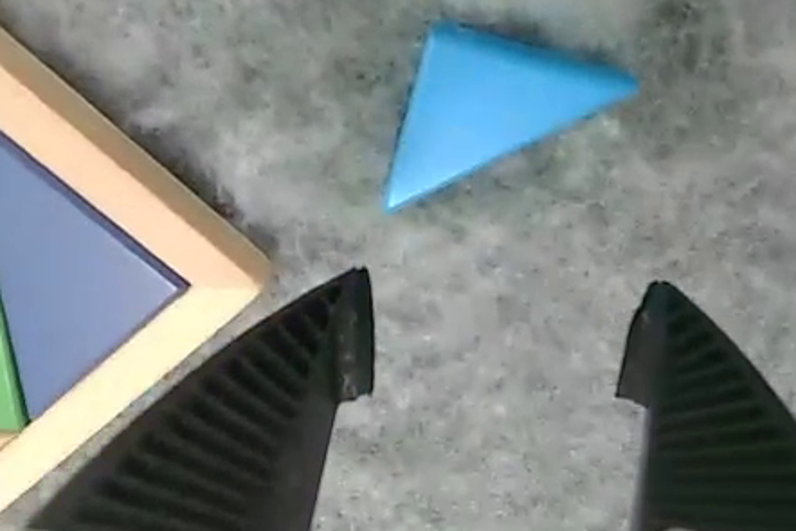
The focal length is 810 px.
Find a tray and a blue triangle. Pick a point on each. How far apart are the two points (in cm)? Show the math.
Tray: at (103, 159), depth ≈ 13.5 cm
Blue triangle: at (497, 108), depth ≈ 13.1 cm
Difference across the image ≈ 6.6 cm
Depth difference = 13.5 − 13.1 = 0.4 cm
Straight-line distance = √(difference across the image² + depth difference²) = √(6.6² + 0.4²) = 6.6 cm
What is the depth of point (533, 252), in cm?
15.1
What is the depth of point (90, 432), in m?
0.161
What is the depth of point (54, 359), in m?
0.153
